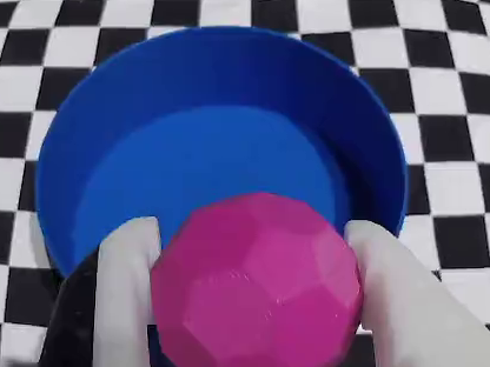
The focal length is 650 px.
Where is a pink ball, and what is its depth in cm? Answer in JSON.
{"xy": [256, 284], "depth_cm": 9.2}
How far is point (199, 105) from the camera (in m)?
0.23
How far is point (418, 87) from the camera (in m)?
0.24
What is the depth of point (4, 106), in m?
0.22
